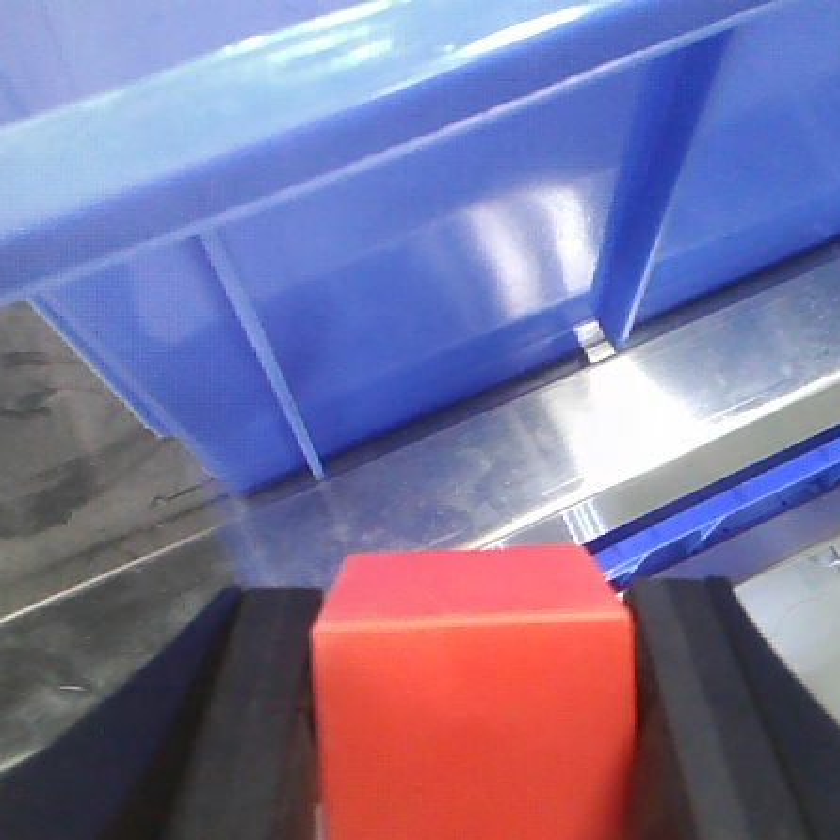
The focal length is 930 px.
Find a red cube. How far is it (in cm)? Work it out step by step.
Position in the image: (464, 716)
Edge pixels: (317, 724), (637, 724)
Size in pixels = 637 - 317 = 320 px
True size ≈ 3.4 cm
Distance = focal length * true size / size in pixels = 930 * 3.4 / 320 = 9.9 cm
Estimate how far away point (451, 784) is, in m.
0.10
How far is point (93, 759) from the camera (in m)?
0.08
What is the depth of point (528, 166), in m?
0.19
